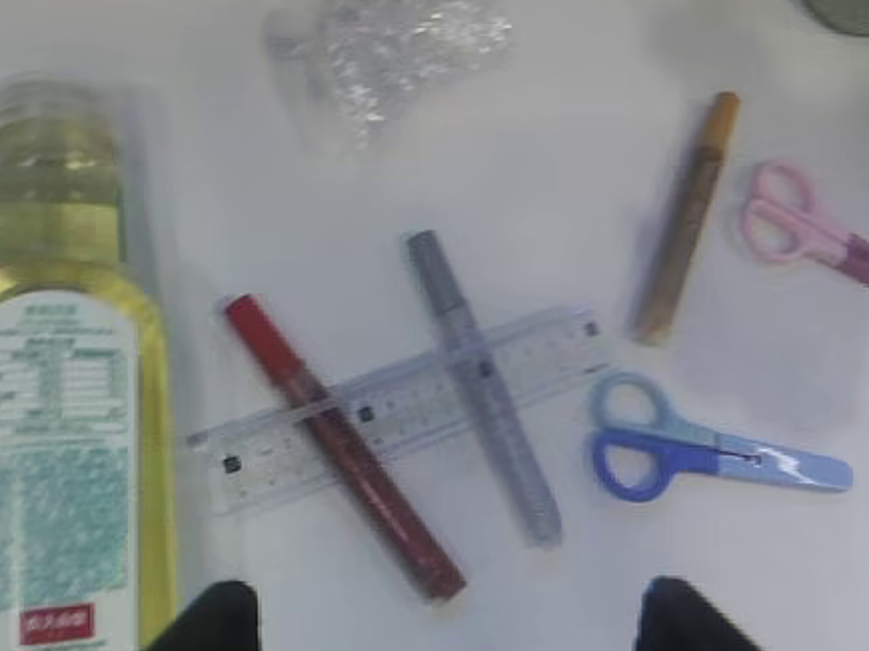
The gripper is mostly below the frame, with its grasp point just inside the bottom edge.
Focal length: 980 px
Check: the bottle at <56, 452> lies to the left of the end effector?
Yep.
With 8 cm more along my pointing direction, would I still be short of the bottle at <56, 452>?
Yep.
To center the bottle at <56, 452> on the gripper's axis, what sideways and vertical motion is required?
Go 104 mm to the left and 38 mm down.
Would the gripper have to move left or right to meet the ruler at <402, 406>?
The ruler at <402, 406>? left.
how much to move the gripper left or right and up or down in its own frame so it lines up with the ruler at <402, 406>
The sideways and vertical offset from the gripper's axis to the ruler at <402, 406> is 15 mm to the left and 61 mm down.
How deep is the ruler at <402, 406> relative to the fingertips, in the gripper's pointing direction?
The ruler at <402, 406>: 229 mm.
